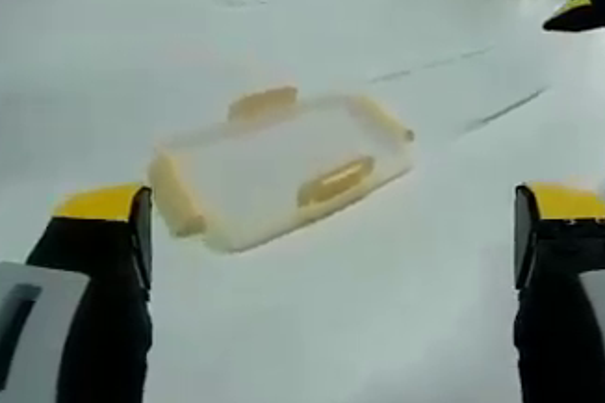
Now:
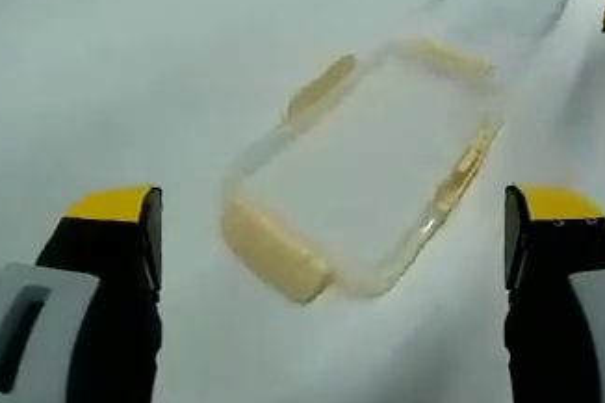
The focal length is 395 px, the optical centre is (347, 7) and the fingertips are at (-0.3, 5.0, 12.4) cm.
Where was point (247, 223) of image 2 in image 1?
[165, 171]
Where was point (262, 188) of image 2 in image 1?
[186, 159]
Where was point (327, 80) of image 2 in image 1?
[266, 99]
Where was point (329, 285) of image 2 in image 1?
[201, 231]
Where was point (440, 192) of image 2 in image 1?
[302, 196]
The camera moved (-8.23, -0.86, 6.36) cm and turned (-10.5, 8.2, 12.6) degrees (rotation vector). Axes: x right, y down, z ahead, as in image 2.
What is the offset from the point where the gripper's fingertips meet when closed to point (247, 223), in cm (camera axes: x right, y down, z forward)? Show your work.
In image 1: (165, 171)
Lens distortion: too large to triangulate
Depth by eye ≈ 16.4 cm
Right of the camera ≈ -4.8 cm
Down from the camera ≈ 10.3 cm
From the fingertips = (right, down, depth) − fingertips = (-4.8, 10.3, 16.4) − (-0.3, 5.0, 12.4) = (-4.5, 5.3, 4.0) cm
Would the fingertips close on that exact spot? no
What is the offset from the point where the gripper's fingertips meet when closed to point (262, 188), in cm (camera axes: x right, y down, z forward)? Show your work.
In image 1: (186, 159)
Lens distortion: too large to triangulate
Depth by eye ≈ 19.6 cm
Right of the camera ≈ -4.7 cm
Down from the camera ≈ 9.9 cm
From the fingertips = (right, down, depth) − fingertips = (-4.7, 9.9, 19.6) − (-0.3, 5.0, 12.4) = (-4.4, 4.9, 7.2) cm
Would the fingertips close on that exact spot? no
